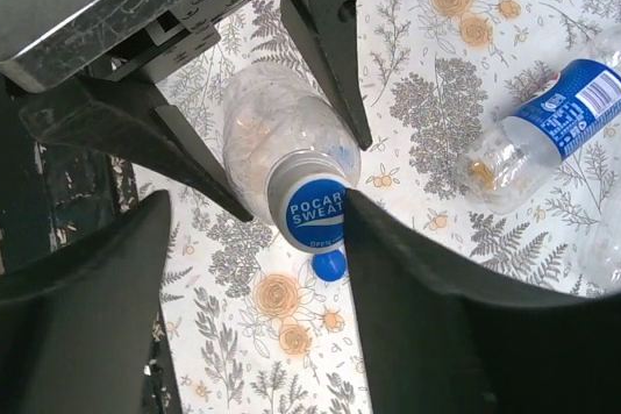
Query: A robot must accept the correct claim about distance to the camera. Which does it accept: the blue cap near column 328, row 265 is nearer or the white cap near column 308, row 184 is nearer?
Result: the white cap is nearer
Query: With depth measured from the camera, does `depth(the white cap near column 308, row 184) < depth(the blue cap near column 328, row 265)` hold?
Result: yes
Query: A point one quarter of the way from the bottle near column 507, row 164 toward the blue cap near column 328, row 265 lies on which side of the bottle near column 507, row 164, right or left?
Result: left
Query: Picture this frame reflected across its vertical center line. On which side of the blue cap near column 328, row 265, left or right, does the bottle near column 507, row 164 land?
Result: left
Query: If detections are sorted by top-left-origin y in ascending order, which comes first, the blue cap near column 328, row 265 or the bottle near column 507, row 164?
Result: the bottle
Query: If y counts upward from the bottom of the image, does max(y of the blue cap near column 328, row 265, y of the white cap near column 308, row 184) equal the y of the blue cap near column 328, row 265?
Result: no
